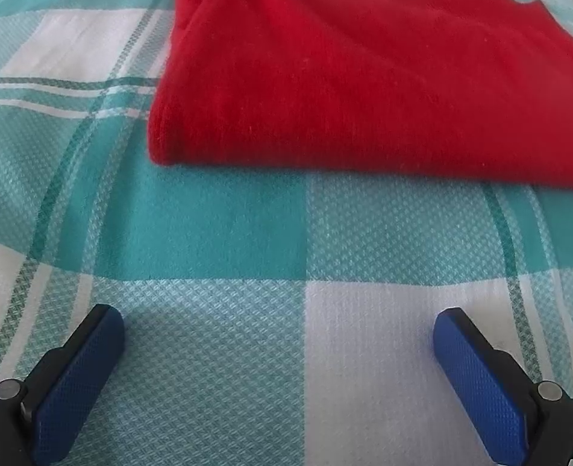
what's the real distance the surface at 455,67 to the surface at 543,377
5.7 inches.
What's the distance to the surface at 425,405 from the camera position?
3.5 inches.
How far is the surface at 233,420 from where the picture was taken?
3.3 inches.
